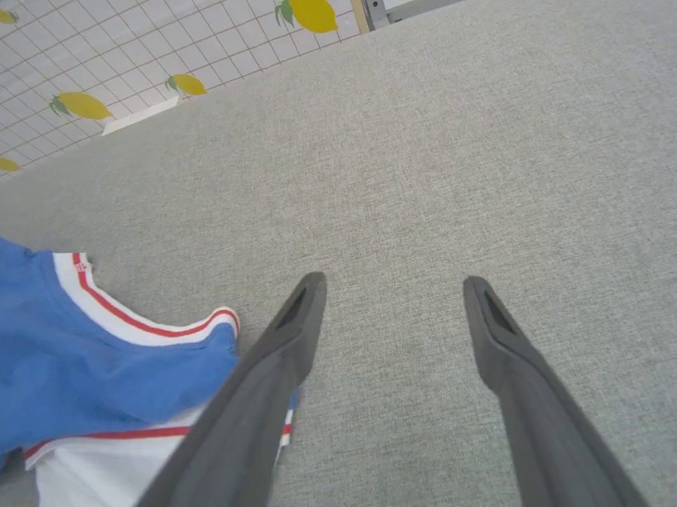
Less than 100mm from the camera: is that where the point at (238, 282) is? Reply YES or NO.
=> NO
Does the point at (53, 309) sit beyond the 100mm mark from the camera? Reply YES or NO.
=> YES
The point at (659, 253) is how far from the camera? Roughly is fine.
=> Approximately 147mm
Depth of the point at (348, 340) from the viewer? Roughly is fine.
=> Approximately 180mm
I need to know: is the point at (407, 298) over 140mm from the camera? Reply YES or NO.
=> YES
